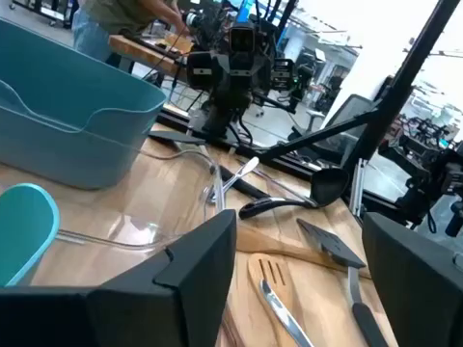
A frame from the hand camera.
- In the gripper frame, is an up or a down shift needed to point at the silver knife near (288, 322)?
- Down
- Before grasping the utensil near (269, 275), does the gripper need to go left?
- Yes
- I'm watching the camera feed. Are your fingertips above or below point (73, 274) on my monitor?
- Above
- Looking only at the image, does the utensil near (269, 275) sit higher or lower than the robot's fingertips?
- Lower
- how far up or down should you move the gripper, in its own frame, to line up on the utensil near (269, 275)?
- Down: 18.3 centimetres
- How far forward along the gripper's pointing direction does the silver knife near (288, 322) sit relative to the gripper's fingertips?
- 14.8 centimetres
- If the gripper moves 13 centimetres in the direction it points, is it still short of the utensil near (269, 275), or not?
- Yes
